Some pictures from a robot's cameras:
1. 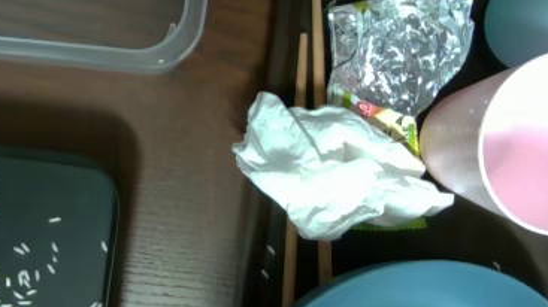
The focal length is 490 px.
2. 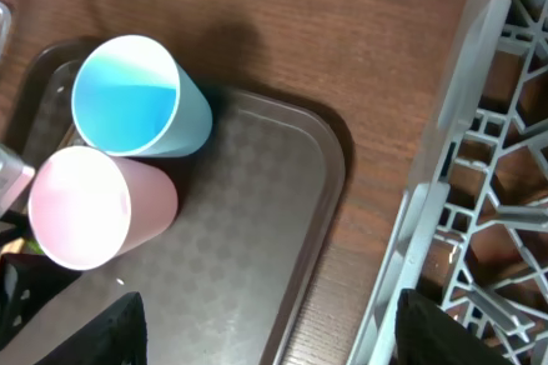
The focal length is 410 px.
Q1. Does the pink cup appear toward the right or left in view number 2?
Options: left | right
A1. left

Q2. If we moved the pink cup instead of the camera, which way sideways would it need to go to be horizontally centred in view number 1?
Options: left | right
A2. left

